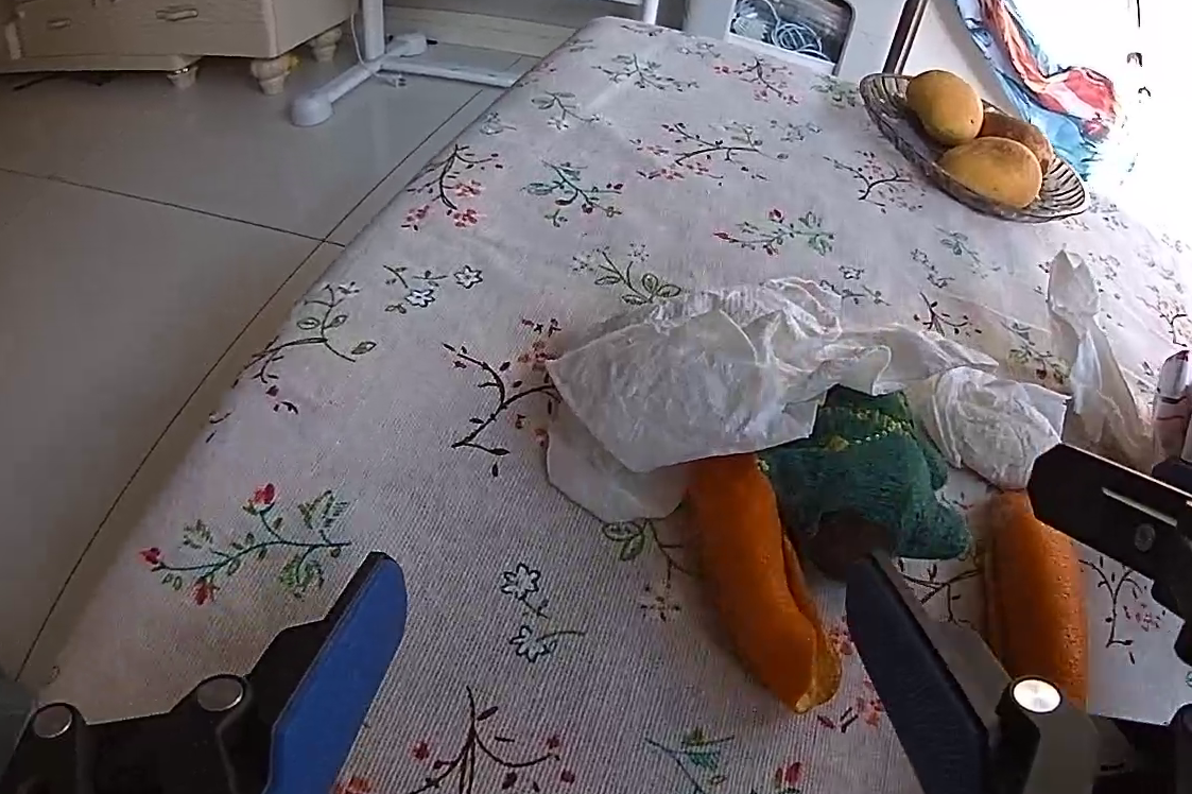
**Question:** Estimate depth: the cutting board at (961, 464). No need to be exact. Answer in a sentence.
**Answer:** I can't tell, because I don't see any cutting board.

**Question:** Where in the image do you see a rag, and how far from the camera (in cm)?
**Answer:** (870, 473), 14 centimeters

